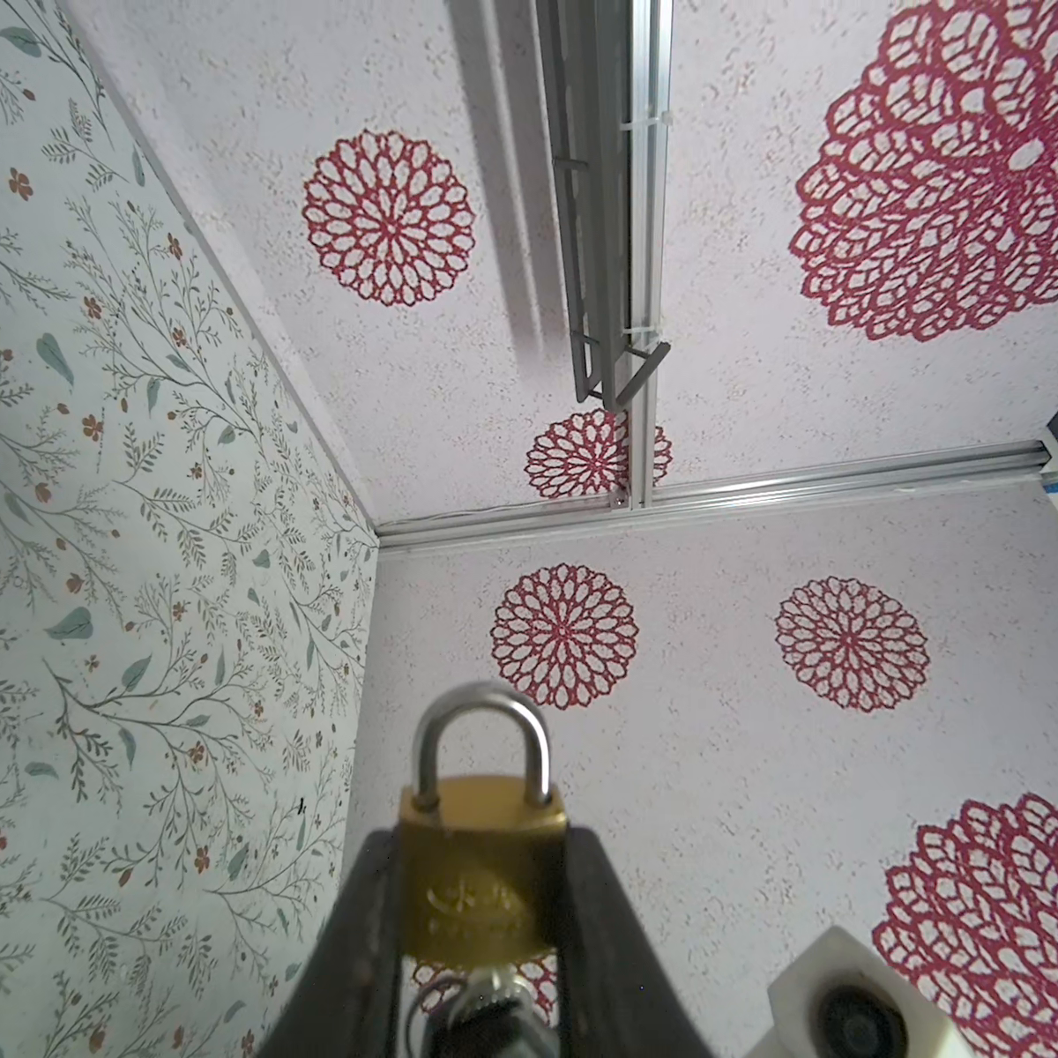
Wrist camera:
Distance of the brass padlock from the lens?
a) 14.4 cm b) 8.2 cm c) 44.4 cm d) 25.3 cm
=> b
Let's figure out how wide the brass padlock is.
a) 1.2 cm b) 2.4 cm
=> b
